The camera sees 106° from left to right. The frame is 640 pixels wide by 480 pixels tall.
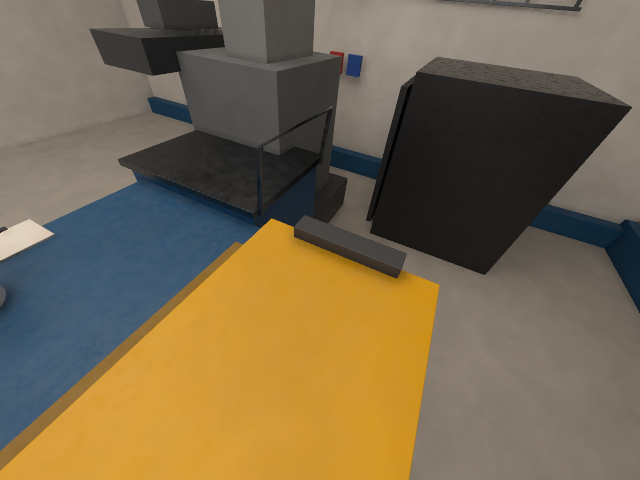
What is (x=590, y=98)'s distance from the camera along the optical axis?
4.520ft

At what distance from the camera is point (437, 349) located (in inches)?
68.70

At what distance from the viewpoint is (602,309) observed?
6.921 feet

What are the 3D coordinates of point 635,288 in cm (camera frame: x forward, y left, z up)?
(222.4, -289.4, -44.5)

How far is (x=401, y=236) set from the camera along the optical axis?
8.040ft

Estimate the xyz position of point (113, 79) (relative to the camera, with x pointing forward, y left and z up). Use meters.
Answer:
(4.065, 3.462, 2.691)

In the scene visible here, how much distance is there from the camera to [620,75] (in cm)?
204.9

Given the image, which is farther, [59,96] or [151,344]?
[59,96]

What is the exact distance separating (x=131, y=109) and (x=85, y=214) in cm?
457.7

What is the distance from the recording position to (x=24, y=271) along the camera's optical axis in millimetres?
947

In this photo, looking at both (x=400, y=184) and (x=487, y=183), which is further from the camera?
(x=400, y=184)

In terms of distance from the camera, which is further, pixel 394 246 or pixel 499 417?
pixel 394 246

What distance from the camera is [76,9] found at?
342.2cm

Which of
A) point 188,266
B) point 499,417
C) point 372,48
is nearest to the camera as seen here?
point 188,266

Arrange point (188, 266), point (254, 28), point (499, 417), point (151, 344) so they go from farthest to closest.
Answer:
point (499, 417), point (254, 28), point (188, 266), point (151, 344)

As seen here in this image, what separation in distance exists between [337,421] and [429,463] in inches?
58.54

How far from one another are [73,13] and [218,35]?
12.197ft

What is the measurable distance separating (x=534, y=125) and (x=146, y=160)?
236.1 centimetres

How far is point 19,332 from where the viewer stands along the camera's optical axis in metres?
0.784

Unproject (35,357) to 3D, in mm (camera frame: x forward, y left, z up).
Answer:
(736, 863, -357)

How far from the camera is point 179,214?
1259 mm

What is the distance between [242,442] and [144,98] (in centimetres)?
610.3

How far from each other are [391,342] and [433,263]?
2201 millimetres
